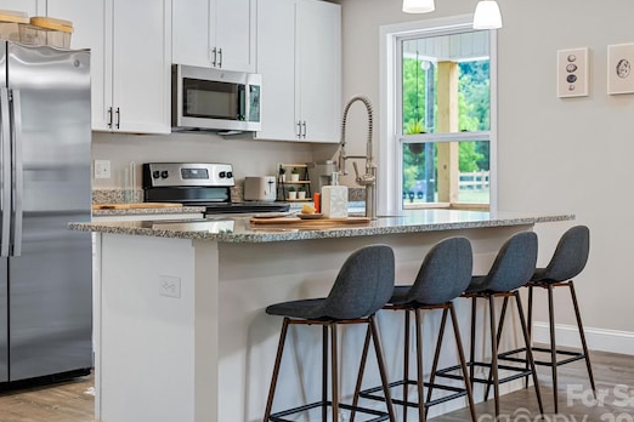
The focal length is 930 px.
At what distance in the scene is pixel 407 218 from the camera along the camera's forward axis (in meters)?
4.21

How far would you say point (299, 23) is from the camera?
6690 millimetres

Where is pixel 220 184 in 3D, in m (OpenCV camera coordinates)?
(-0.67, -0.18, 6.45)

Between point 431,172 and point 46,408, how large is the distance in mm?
3422

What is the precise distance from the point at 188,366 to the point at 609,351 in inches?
128

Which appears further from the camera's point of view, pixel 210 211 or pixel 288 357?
pixel 210 211

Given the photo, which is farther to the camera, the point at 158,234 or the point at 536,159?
the point at 536,159

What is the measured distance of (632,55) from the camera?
5569 mm

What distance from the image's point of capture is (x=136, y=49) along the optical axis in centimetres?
561

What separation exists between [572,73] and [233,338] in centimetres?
342

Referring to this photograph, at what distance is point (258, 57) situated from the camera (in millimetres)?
6405

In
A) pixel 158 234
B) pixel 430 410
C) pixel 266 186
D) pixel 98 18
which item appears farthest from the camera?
pixel 266 186

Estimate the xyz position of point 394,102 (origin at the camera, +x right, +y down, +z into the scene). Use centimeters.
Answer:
(56, -80, 683)

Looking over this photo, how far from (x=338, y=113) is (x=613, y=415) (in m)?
3.50

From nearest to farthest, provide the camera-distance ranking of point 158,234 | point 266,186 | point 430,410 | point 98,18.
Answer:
point 158,234
point 430,410
point 98,18
point 266,186

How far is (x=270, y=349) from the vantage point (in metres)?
3.46

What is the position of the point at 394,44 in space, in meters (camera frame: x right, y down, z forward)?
(0.56, -1.22, 6.81)

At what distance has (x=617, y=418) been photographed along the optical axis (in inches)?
162

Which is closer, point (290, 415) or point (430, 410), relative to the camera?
point (290, 415)

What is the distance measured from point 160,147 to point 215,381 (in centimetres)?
318

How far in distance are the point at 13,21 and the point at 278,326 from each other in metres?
2.32

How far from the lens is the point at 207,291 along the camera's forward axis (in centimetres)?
326

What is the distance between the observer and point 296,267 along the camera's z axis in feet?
11.7
